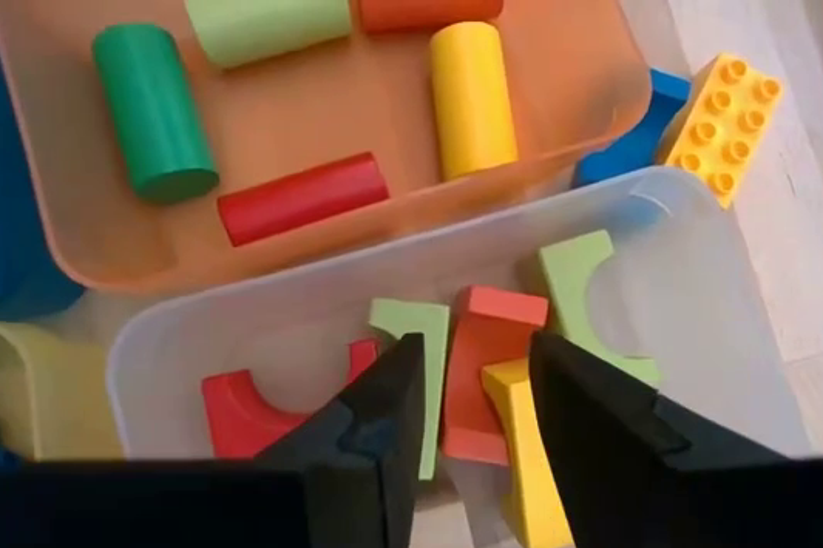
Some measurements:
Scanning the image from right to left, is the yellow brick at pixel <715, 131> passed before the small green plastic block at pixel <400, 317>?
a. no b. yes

b

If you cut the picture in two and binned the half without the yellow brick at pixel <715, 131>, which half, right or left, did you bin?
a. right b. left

b

